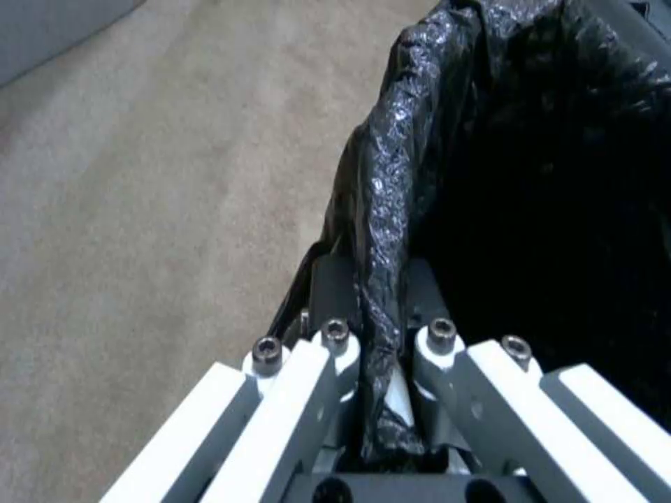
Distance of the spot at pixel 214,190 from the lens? 585 mm
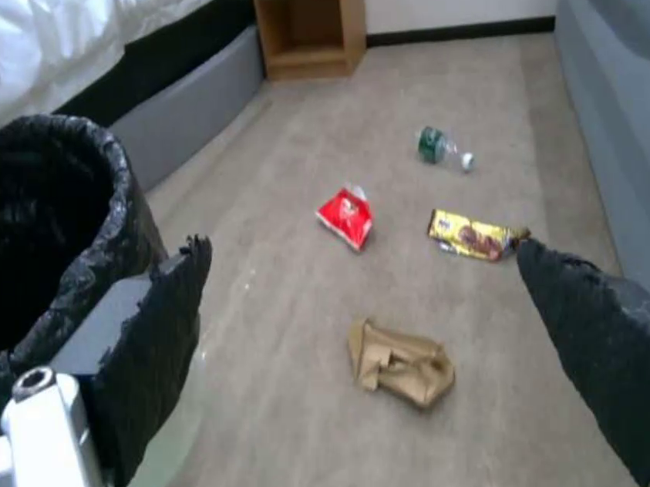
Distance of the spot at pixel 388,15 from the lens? 1770 mm
